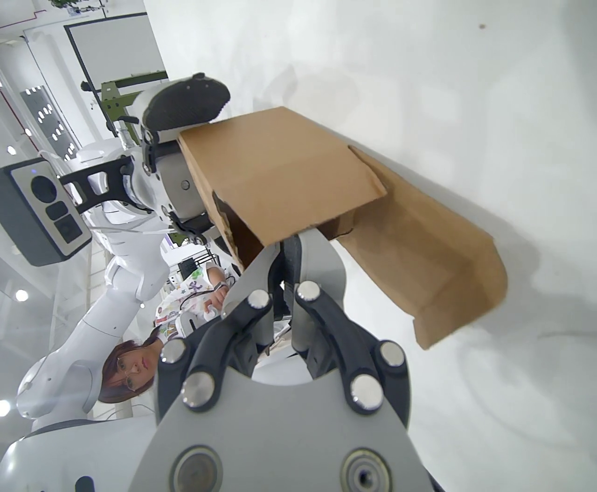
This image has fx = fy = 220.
- Please report the distance between the lens and the carton near (280, 172). Answer in inches.
- 4.7 inches.
- Given the spot at pixel (493, 385) and the spot at pixel (497, 138), return the one closer to the camera.
- The spot at pixel (497, 138).
- From the carton near (280, 172), how far is the spot at pixel (127, 204)? Answer in inches.
- 8.1 inches.
- Is the camera closer to the spot at pixel (476, 57) than to the spot at pixel (135, 435)? Answer yes or no.
- Yes.
